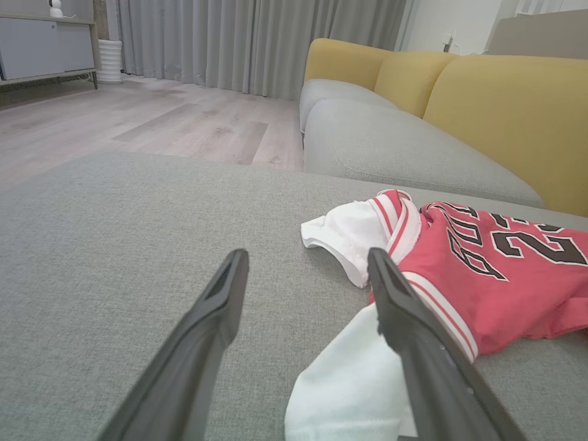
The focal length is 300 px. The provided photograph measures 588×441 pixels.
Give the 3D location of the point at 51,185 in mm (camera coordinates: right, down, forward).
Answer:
(-280, -40, 350)

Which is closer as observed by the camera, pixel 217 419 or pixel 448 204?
pixel 217 419

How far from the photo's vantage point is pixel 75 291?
0.214 meters

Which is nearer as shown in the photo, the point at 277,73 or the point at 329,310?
the point at 329,310

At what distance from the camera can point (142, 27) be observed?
331.5cm

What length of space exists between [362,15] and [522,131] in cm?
306.4

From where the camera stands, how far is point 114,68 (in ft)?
9.287

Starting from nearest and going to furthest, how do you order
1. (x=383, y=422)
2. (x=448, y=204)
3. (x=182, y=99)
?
(x=383, y=422) → (x=448, y=204) → (x=182, y=99)

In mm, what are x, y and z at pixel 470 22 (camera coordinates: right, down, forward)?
(1127, -1268, 1863)

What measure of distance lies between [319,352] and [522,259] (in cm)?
21.5

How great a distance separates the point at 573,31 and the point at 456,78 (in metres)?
0.434

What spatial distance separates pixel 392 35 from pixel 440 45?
1.320 metres

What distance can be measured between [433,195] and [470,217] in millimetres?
186

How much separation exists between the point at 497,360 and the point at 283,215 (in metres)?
0.231

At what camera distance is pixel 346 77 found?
8.792ft

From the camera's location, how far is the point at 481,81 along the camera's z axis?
3.757ft

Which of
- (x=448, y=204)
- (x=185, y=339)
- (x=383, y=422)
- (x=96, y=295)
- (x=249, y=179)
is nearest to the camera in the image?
(x=185, y=339)

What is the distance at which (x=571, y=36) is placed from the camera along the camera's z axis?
3.542 feet

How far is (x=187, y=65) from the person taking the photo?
349.3cm

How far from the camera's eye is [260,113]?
271.5 centimetres

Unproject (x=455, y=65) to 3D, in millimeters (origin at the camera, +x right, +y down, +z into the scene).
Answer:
(769, -741, 1402)

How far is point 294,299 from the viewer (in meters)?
0.231

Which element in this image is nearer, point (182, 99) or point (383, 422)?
point (383, 422)
